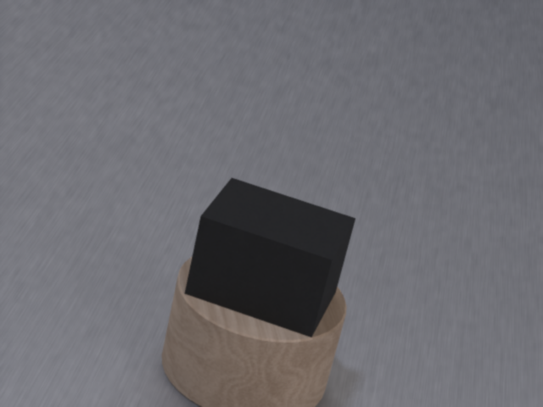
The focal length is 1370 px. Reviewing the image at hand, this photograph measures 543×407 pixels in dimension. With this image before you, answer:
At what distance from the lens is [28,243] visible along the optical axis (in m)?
0.461

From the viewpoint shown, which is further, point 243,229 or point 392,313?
point 392,313

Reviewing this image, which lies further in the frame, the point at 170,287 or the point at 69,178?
the point at 69,178

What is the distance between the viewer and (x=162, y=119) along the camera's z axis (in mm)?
566

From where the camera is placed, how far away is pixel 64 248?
463mm

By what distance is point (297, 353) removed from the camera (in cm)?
39.2

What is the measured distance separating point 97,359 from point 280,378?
5.8cm

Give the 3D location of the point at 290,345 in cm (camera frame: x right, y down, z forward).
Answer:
(0.5, 4.0, 38.9)

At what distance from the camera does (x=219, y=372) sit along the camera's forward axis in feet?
1.293

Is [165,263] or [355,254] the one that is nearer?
[165,263]

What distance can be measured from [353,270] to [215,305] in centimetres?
10.4

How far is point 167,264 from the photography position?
46.7cm

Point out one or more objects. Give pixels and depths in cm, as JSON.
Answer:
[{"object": "block", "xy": [269, 256], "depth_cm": 38.5}]

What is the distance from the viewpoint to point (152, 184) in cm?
51.5

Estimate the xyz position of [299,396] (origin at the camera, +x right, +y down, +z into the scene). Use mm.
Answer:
(8, 57, 402)

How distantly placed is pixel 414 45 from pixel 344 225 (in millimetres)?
322

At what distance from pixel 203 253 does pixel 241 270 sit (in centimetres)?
1.2

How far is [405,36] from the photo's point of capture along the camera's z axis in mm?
712
